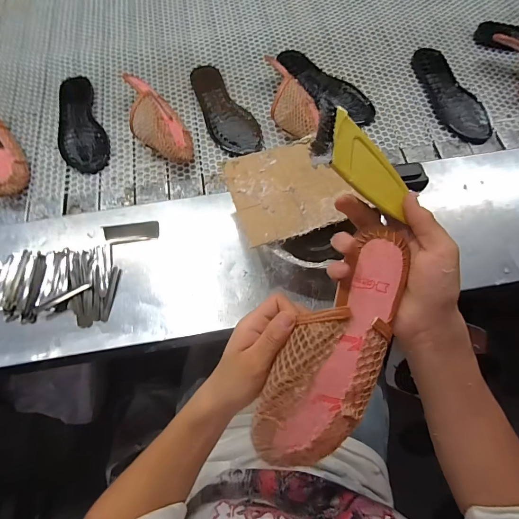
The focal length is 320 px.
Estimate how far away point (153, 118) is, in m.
0.592
